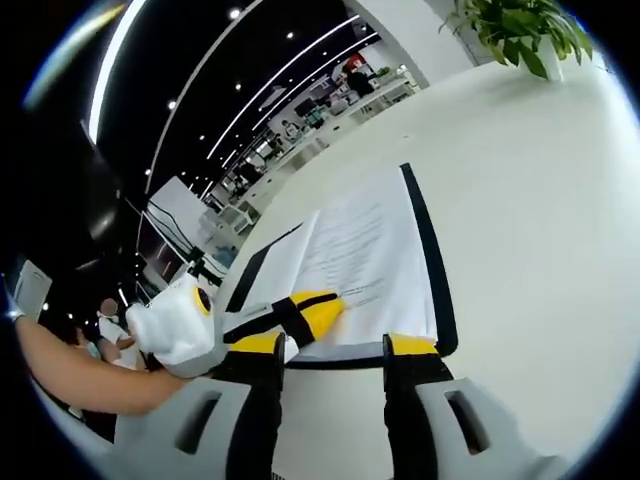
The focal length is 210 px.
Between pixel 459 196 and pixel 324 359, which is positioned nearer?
pixel 324 359

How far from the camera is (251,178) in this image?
4568 millimetres

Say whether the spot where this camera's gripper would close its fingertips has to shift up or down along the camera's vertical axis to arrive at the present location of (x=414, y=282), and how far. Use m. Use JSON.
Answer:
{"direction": "up", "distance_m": 0.029}

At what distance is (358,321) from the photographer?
0.587 feet

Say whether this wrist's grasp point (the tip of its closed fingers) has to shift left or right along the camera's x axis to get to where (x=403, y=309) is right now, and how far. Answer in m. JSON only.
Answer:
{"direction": "right", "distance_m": 0.056}

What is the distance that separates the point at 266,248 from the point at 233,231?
3.149 metres

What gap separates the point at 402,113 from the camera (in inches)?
24.05

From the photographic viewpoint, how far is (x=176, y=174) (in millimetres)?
3887

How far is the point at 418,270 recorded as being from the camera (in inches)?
6.96

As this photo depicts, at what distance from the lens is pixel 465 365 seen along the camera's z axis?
10.2 cm

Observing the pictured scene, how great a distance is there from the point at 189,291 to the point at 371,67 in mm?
6749

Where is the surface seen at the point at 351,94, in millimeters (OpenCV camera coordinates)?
(489, -3233, 3693)

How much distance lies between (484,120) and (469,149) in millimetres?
112

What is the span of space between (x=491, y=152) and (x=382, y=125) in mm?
541

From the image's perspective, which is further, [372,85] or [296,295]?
[372,85]

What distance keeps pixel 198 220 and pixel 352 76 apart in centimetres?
444.4

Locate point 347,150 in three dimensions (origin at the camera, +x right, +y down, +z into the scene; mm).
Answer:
(67, -338, 702)

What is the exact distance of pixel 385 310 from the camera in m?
0.167

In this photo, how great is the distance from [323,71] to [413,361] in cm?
700.5

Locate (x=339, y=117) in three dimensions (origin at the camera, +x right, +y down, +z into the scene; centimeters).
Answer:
(13.4, -158.5, 229.0)

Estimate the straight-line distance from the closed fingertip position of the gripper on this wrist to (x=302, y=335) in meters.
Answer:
0.061

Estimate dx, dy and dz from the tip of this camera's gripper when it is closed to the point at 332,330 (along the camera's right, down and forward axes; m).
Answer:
(0.000, 0.021, 0.066)

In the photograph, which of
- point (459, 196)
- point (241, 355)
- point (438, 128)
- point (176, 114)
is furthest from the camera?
point (176, 114)

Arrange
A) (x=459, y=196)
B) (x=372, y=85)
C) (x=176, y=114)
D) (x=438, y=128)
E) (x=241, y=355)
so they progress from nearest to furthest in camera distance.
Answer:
(x=241, y=355) < (x=459, y=196) < (x=438, y=128) < (x=176, y=114) < (x=372, y=85)

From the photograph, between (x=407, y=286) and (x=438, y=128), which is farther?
(x=438, y=128)

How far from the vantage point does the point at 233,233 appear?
334.9cm

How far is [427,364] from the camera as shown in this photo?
0.072 metres
